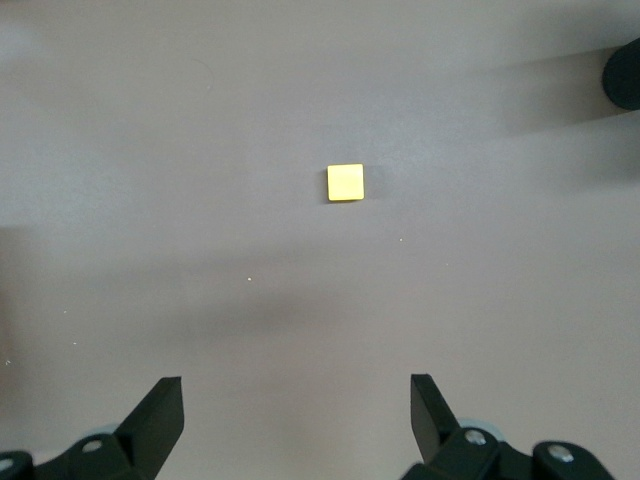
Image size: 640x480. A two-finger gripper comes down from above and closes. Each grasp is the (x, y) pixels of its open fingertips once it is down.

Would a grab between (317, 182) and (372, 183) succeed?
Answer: Yes

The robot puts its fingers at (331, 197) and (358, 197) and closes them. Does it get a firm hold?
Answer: No

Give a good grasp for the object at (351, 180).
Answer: [[322, 182], [367, 182]]

